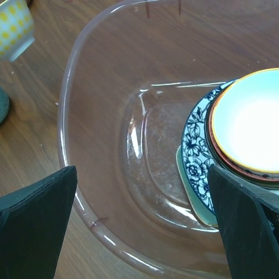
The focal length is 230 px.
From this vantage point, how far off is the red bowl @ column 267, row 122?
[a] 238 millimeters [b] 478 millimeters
a
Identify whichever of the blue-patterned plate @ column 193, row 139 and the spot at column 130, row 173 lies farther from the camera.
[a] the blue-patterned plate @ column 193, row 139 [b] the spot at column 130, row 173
b
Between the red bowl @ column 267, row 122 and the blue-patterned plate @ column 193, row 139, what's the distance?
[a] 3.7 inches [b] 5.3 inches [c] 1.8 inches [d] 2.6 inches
a
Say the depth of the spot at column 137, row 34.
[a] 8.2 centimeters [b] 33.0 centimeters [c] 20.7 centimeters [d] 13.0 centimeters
b
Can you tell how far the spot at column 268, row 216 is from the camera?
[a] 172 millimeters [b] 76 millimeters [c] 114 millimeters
b
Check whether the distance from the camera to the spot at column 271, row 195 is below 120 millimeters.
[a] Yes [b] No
a
